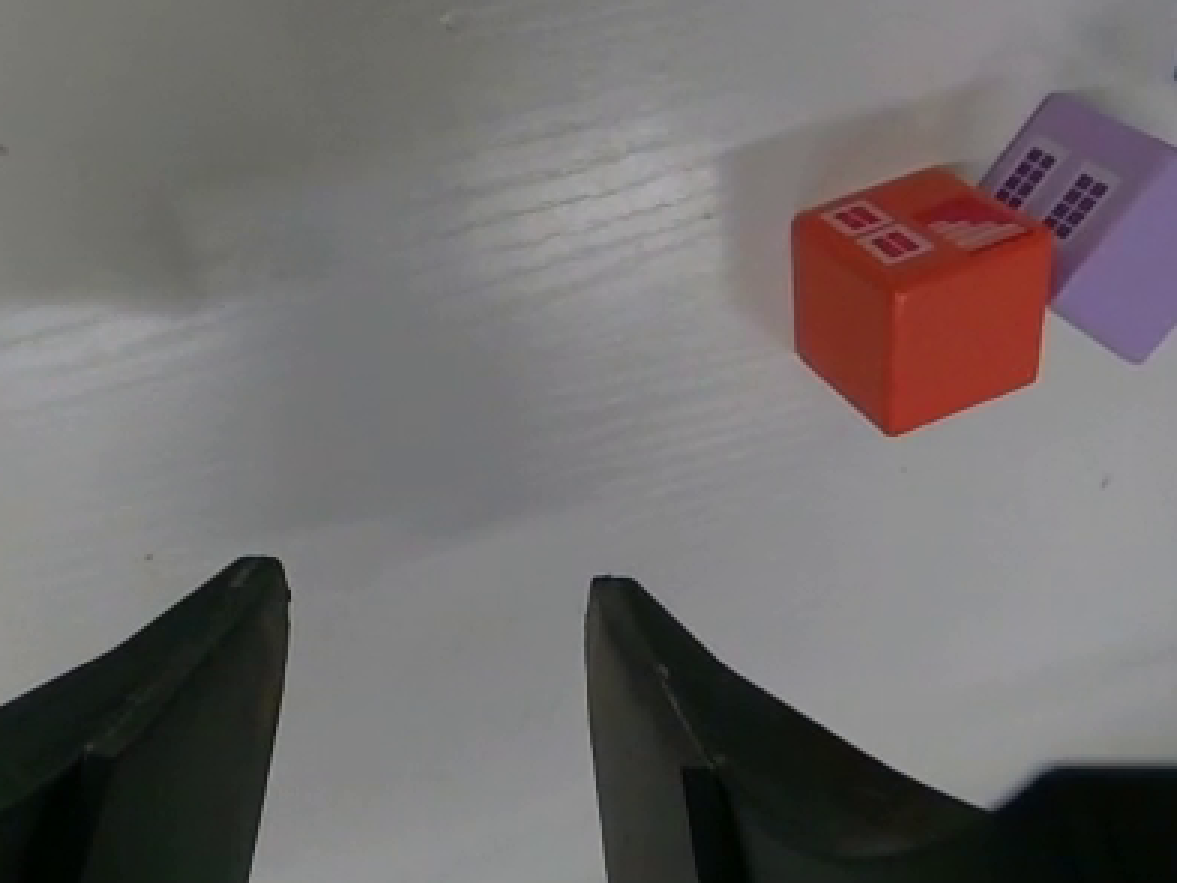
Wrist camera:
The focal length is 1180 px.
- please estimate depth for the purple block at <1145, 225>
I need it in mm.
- Estimated at 187 mm.
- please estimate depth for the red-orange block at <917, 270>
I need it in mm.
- Estimated at 179 mm.
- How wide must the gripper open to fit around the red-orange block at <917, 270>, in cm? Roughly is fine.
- 4 cm or so.
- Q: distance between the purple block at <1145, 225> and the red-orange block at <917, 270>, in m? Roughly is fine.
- Around 0.04 m.
